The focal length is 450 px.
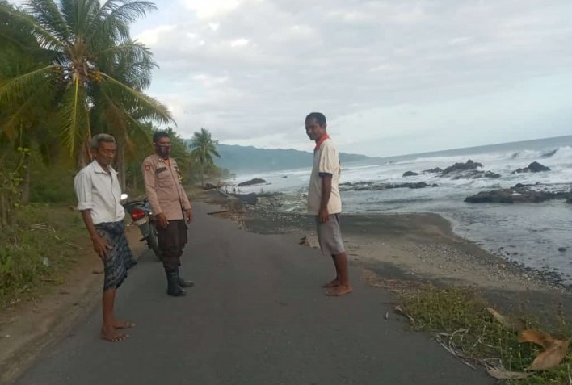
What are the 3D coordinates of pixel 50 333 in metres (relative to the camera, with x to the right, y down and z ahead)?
(-2.19, 1.32, 4.19)

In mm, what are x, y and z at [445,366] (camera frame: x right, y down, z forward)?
(1115, 1214, 3187)

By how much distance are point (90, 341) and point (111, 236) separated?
0.92 m

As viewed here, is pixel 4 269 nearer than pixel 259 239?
Yes

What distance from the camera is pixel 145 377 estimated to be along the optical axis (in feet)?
10.5

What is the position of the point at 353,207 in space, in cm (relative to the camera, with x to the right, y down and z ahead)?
(331, 75, 2223)

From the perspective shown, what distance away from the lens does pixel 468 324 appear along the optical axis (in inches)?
148

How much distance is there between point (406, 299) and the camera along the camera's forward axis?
4.57 m

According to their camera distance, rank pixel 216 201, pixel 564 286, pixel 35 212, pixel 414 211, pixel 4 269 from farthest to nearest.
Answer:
pixel 216 201 → pixel 414 211 → pixel 35 212 → pixel 564 286 → pixel 4 269

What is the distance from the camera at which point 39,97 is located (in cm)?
1237

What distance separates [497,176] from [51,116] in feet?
97.3

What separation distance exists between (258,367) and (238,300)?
1.64m

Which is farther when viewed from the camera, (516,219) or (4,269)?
(516,219)

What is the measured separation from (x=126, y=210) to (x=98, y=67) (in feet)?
27.5

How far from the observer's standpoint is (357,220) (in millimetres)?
15789

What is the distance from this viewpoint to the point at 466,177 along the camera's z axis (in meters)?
34.9

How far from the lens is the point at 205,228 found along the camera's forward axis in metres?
12.0

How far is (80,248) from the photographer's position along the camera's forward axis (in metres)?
8.49

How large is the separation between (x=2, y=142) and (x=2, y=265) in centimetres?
1315

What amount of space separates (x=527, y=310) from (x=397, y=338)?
6.51ft

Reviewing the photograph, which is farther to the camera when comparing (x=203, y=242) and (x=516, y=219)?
(x=516, y=219)

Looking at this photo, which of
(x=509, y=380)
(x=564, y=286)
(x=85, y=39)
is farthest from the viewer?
(x=85, y=39)

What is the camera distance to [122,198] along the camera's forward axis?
4.49 metres
